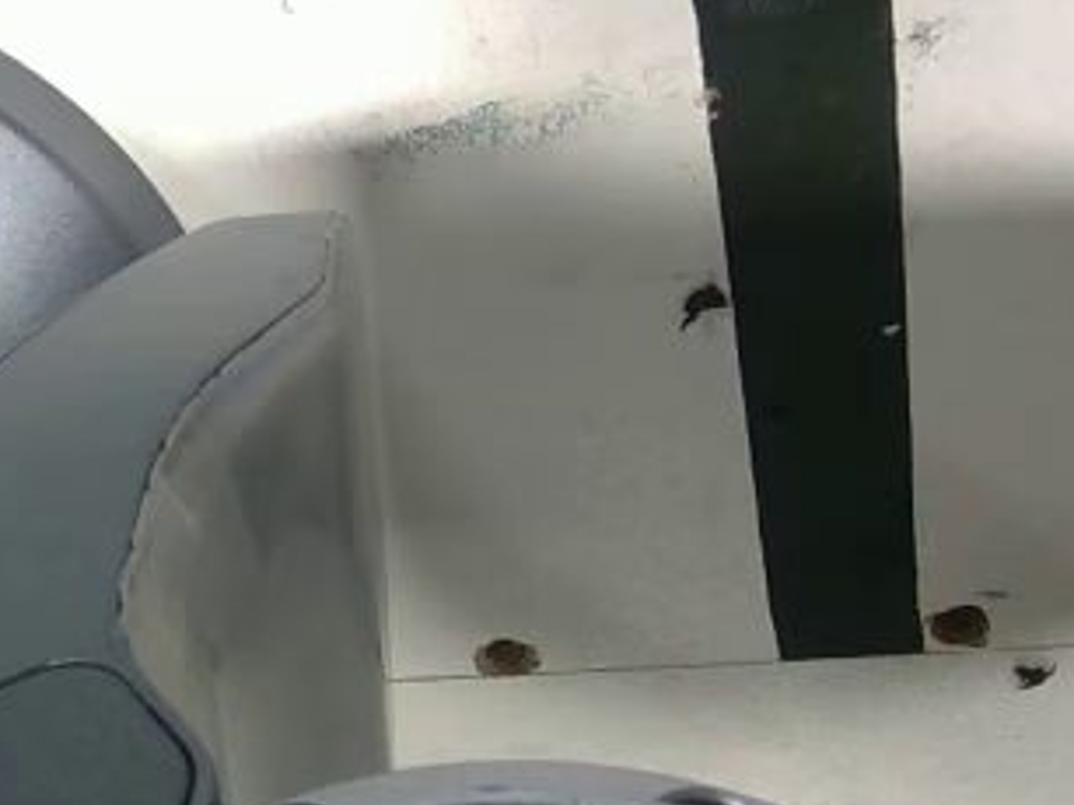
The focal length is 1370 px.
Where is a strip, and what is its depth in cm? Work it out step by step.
Pixel: (788, 106)
Edge pixels: (706, 87), (894, 72)
Size in pixels = √((894 − 706)² + (87 − 72)²) = 189 px
True size ≈ 2.0 cm
Distance = focal length × true size ÷ size in pixels = 1370 × 2.0 ÷ 189 = 14.5 cm
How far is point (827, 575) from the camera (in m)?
0.189
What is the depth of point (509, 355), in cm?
17.6
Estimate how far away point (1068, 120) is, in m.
0.146
